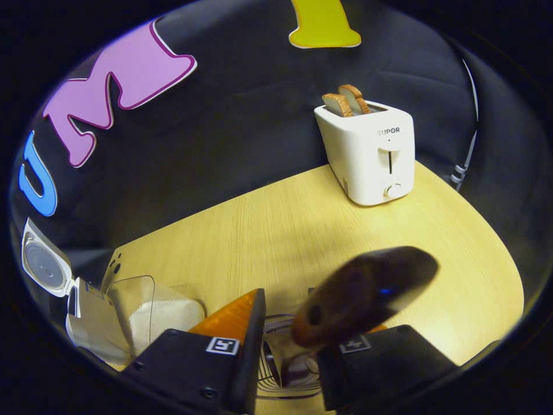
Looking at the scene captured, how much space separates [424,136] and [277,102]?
0.386 metres

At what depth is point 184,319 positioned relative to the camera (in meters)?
0.219

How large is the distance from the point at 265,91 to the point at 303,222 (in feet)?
0.929

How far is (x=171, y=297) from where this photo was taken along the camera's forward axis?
0.236 meters

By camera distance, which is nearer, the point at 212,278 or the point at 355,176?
the point at 355,176

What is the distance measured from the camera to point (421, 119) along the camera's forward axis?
303 mm

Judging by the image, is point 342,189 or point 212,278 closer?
point 212,278

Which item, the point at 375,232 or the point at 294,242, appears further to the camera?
the point at 294,242

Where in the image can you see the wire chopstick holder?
(279, 374)

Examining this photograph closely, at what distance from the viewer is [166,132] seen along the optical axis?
284mm

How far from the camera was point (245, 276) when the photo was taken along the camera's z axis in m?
0.287

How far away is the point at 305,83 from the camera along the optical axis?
0.890 ft

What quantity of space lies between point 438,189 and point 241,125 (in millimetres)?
404

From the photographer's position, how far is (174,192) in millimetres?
411

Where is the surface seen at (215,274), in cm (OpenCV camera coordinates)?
(-11.4, 14.1, 31.3)

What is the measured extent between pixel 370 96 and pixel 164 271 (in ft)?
2.172

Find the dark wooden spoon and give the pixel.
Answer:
(359, 294)

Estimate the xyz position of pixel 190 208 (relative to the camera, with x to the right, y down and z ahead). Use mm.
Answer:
(-236, 1, 471)

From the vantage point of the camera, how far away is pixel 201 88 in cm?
23.6

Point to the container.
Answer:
(152, 311)

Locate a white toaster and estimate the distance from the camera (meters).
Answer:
(371,153), 0.213 meters
